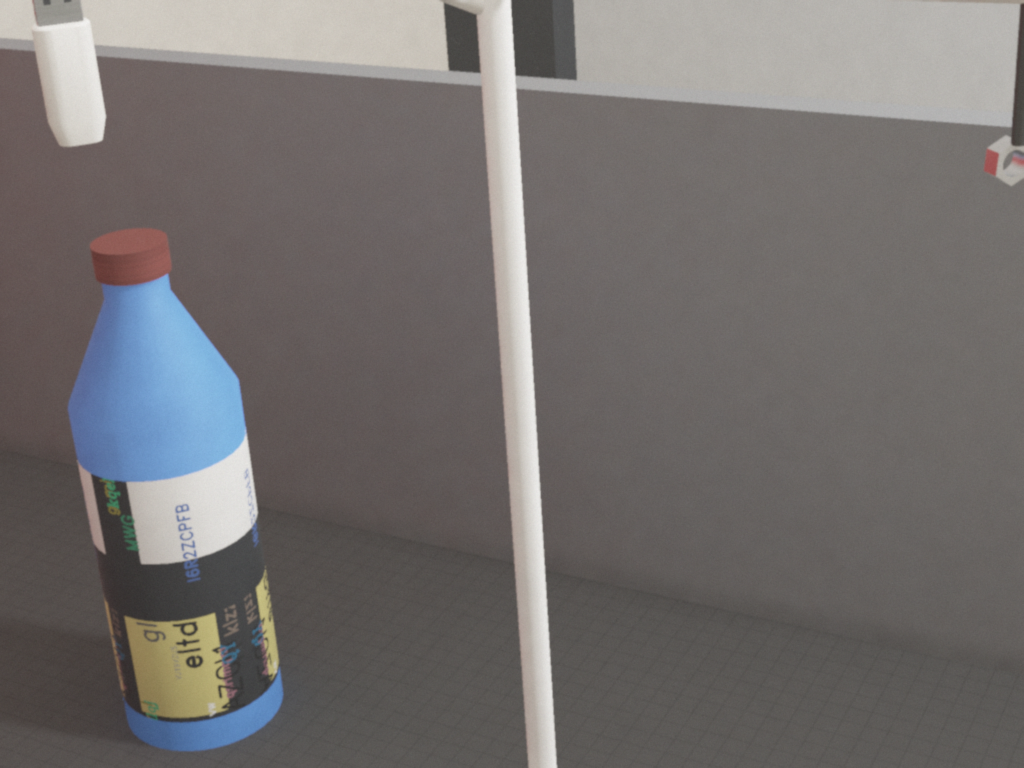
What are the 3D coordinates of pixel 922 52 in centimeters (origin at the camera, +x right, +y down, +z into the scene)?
(86.1, -69.6, 348.4)

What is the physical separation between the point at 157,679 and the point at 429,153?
27.3cm

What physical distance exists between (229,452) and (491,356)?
0.183m

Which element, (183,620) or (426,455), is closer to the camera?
(183,620)

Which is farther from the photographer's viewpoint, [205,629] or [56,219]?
[56,219]

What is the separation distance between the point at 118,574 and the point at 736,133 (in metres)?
0.319

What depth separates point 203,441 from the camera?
2.173 ft

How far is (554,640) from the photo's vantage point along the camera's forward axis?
775 millimetres

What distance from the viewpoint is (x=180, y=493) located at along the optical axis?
0.665m

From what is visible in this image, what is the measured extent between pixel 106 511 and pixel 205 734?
0.366 ft

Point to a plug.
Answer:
(68,72)

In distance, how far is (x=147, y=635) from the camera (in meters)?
0.692

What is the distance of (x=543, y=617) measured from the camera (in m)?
0.562

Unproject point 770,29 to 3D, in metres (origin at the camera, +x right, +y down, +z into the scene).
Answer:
(0.597, -0.819, 3.836)

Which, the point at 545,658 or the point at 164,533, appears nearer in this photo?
the point at 545,658

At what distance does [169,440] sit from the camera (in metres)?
0.654

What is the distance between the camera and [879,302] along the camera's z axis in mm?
710

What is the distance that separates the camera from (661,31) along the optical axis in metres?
4.155
